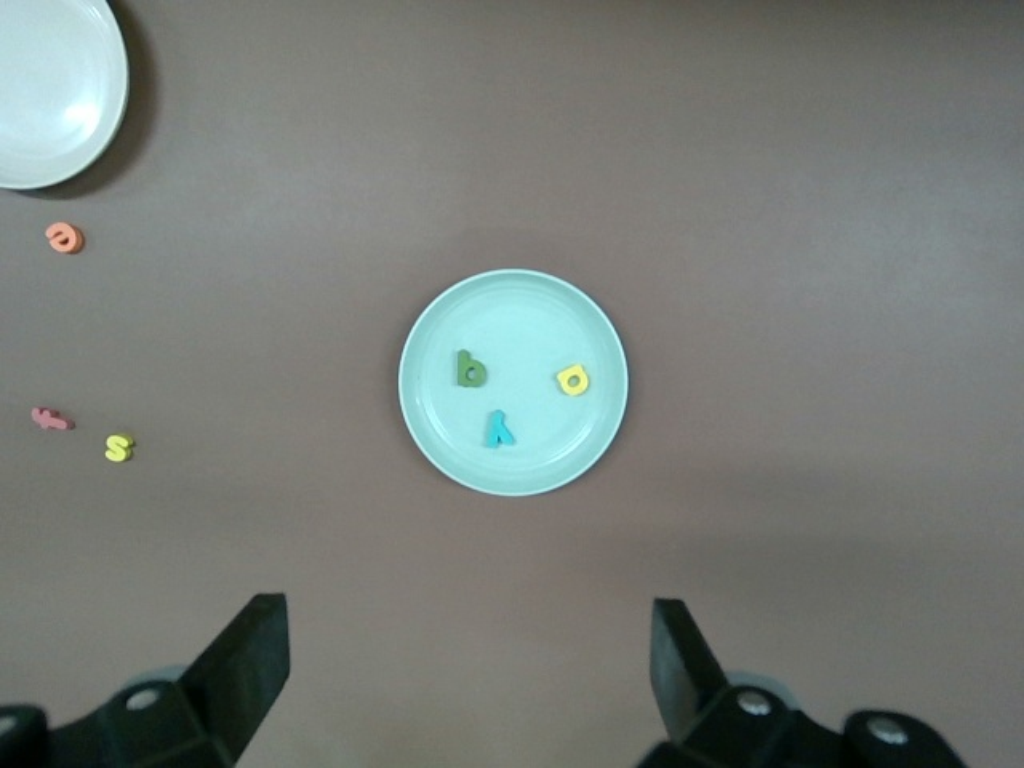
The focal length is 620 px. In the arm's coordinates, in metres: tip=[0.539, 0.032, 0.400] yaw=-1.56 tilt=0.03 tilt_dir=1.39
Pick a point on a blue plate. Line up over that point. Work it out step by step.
Blue plate: at (520, 327)
Where the gripper would land: (511, 403)
Error right in the image ≈ 0.010 m
Error up in the image ≈ 0.069 m
Image right, in the arm's axes = (cos(yaw), sin(yaw)) = (cos(-1.56), sin(-1.56)) = (0.011, -1.000)
Image up, in the arm's axes = (-sin(yaw), cos(yaw)) = (1.000, 0.011)
Move = error right · image right + error up · image up = 0.010 · (0.011, -1.000) + 0.069 · (1.000, 0.011) = (0.069, -0.009) m
New position = tip + move = (0.539, 0.032) + (0.069, -0.009) = (0.608, 0.023) m
Length of the move = √(0.069² + (-0.009)²) = 0.070 m
Lined up before moving (within 0.02 m)? 0.070 ≥ 0.02, so no
